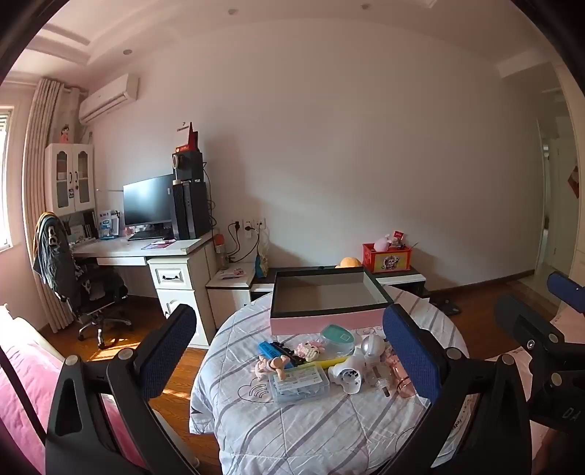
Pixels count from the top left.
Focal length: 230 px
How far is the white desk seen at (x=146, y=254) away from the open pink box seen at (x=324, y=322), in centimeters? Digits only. 116
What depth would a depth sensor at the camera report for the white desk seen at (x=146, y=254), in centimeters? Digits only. 115
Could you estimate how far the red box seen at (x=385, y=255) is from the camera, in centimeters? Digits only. 142
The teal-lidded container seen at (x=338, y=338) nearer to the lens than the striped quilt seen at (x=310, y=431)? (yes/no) no
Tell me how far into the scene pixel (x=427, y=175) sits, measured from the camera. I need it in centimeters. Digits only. 147
